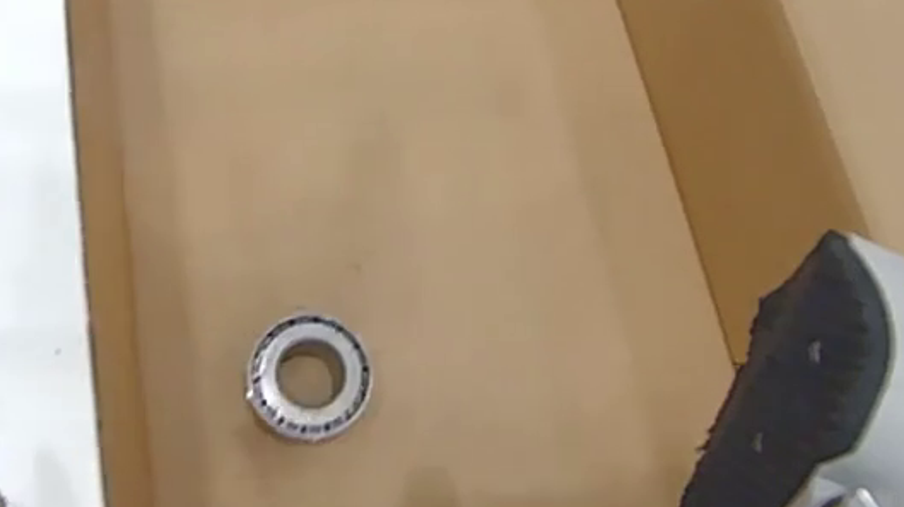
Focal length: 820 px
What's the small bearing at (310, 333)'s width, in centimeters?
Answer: 3.6 cm
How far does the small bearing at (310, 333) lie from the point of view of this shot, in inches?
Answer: 9.8 in
